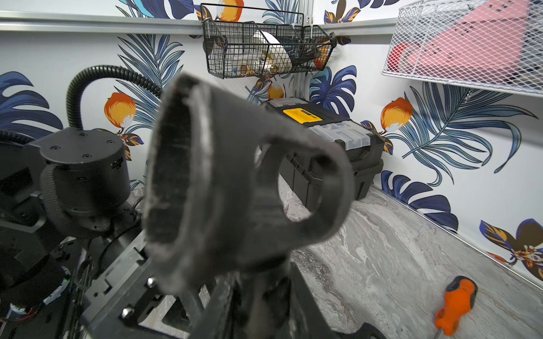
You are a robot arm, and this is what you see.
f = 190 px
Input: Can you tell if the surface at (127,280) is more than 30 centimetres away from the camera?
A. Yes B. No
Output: B.
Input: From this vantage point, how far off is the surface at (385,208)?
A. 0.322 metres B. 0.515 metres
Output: B.
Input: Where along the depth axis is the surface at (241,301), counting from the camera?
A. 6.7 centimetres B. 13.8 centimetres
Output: A.
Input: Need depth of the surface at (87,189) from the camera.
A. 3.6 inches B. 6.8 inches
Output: B.
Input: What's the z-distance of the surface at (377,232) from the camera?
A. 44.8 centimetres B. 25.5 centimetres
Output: A.
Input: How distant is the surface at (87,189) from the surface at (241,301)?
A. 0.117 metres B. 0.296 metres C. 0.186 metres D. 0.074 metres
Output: C.
